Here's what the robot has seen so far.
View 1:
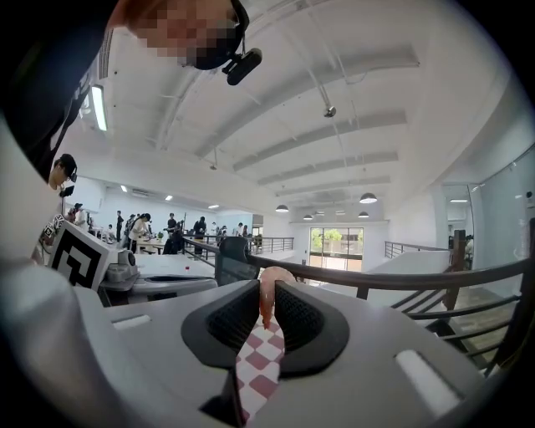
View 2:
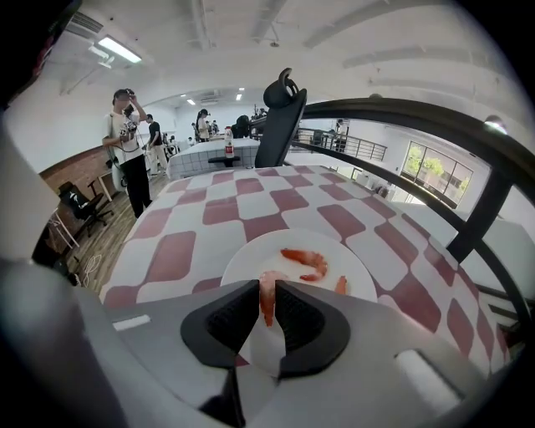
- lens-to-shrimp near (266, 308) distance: 10cm
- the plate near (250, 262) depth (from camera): 13cm
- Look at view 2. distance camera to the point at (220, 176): 37cm
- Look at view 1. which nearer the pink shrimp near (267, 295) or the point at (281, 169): The pink shrimp near (267, 295)
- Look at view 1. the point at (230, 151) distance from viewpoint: 368cm
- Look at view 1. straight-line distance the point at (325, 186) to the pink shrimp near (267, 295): 568cm
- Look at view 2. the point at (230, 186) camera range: 31cm
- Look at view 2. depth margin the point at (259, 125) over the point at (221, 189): 127cm
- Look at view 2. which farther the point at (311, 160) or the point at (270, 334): The point at (311, 160)
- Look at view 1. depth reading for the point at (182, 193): 344cm
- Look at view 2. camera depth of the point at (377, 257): 14cm
